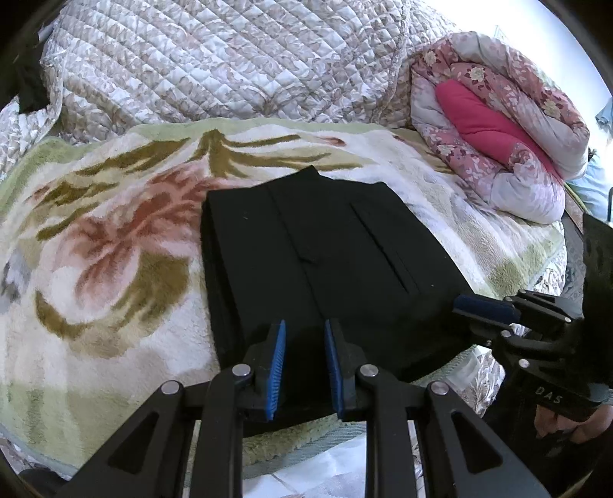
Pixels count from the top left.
> how far away is point (419, 215) from point (345, 347)
I need it in cm. Number only.
23.0
> How far does the camera sit from point (345, 347), in cm? Number only.
9.3
> Point (279, 413) vs point (315, 176), which is nearer the lens?
point (279, 413)
> Depth reading at point (287, 89), in cm? Number only.
37.4
> From where this photo was taken, how far away is point (419, 215), in cm? Number only.
26.2
> How far does point (267, 294) lie from the point of view of this shot, in cm? Number only.
13.7
> is point (309, 332) closer than 23 cm to the camera
Return a boolean.
true
> I need the actual distance from point (287, 89) to point (267, 294), not the on-screen one. I need it in cm. Number only.
43.1
